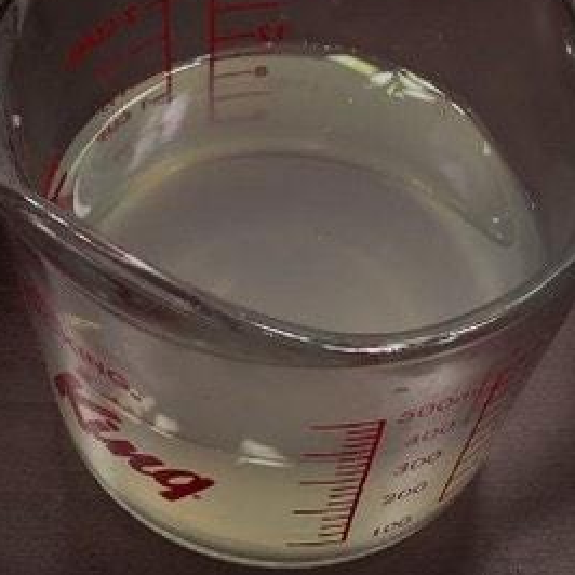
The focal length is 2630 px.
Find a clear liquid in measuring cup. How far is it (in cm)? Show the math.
Position in the image: (305, 191)
Endpoints: (72, 143), (539, 238)
Size in the image = √((539 − 72)² + (238 − 143)²) = 477 px
Real size ≈ 8.3 cm
Distance from the camera = focal length × real size ÷ size in the image = 2630 × 8.3 ÷ 477 = 45.8 cm
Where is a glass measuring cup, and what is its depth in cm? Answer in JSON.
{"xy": [398, 24], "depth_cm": 46.7}
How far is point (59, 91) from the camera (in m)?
0.452
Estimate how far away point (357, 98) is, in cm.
47.2
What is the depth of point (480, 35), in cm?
45.6
